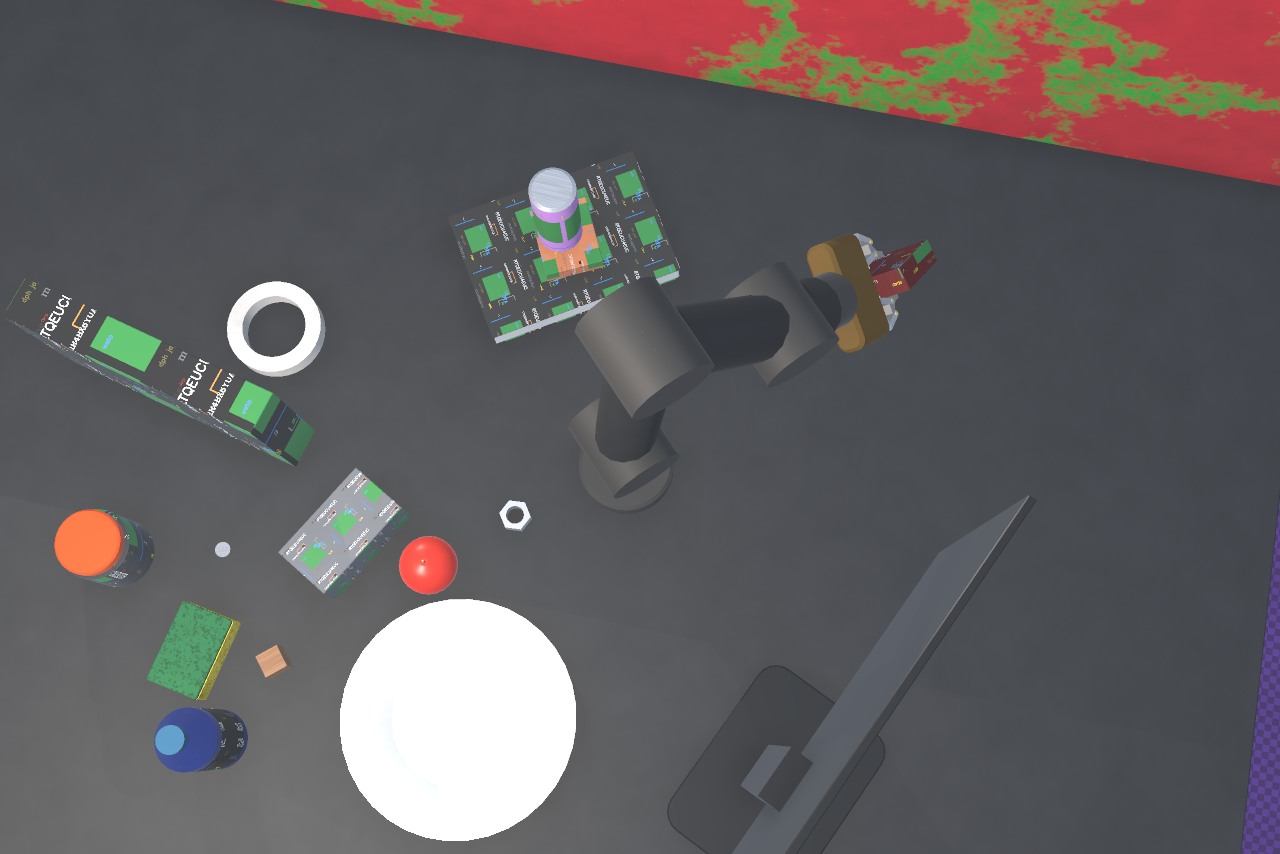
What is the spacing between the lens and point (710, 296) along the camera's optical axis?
1.686 metres

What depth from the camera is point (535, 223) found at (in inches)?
62.94

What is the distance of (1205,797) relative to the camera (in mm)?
1552

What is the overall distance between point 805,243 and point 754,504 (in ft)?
1.087

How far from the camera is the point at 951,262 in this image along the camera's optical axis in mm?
1692

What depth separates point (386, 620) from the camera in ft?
5.266

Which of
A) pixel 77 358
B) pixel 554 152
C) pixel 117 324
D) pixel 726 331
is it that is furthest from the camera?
pixel 554 152

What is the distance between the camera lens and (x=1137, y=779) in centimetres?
155.7

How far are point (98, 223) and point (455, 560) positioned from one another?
0.628 metres

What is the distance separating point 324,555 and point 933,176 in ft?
2.842

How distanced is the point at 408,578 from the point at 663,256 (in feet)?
1.594

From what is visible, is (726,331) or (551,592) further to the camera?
(551,592)

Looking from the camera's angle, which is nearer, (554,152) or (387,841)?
(387,841)

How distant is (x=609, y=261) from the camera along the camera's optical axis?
65.52 inches

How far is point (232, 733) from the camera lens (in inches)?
59.93

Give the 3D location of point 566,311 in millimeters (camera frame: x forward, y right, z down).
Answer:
(1652, -88, -138)

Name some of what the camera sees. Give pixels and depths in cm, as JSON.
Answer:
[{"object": "box", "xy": [160, 371], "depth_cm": 147.8}, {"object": "sponge", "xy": [193, 651], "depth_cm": 156.1}]

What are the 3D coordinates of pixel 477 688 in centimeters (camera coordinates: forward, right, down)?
(158.3, -18.6, 29.9)
